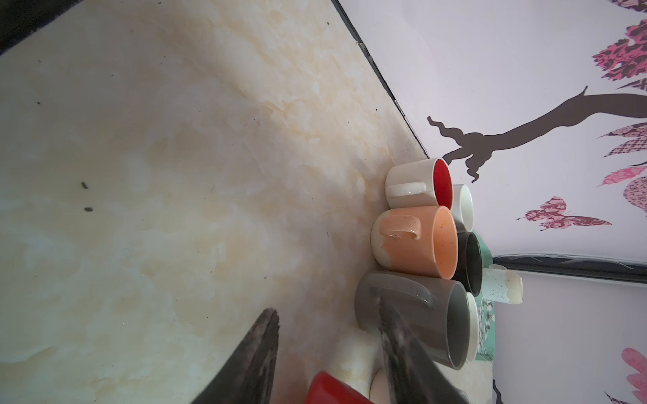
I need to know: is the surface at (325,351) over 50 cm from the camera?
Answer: No
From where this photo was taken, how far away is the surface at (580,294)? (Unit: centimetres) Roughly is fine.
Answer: 73 cm
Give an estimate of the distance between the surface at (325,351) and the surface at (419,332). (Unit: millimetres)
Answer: 105 mm
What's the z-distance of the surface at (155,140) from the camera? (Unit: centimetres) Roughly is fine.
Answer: 16 cm
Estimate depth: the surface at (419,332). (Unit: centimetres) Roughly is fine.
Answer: 23 cm
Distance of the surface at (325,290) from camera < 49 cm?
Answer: Yes
